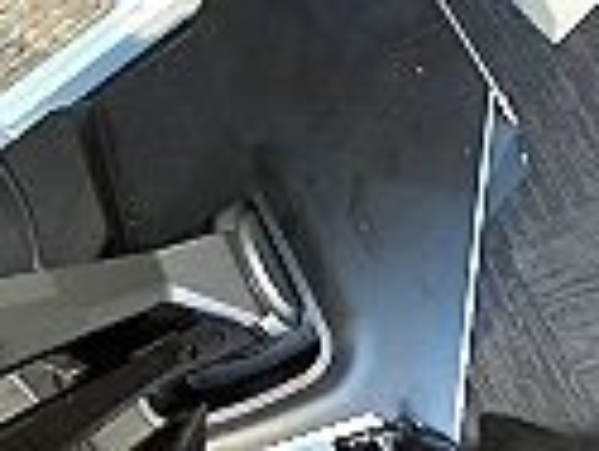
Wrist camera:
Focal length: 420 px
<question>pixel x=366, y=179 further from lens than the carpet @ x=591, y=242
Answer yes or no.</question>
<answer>No.</answer>
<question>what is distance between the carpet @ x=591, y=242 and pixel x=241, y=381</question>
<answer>546 millimetres</answer>
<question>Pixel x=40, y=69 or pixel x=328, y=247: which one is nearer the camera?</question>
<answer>Should be pixel x=328, y=247.</answer>
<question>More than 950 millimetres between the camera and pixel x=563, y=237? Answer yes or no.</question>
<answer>No.</answer>
